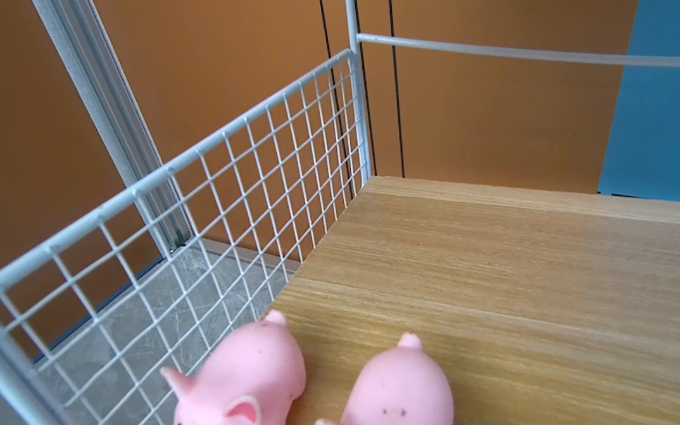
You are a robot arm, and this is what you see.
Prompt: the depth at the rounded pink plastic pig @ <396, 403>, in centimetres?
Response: 9.6

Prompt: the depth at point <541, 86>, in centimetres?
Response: 36.0

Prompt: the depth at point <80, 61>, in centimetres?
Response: 60.4

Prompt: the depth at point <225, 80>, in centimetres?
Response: 54.4

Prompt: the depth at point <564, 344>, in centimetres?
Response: 13.9

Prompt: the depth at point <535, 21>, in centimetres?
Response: 33.8

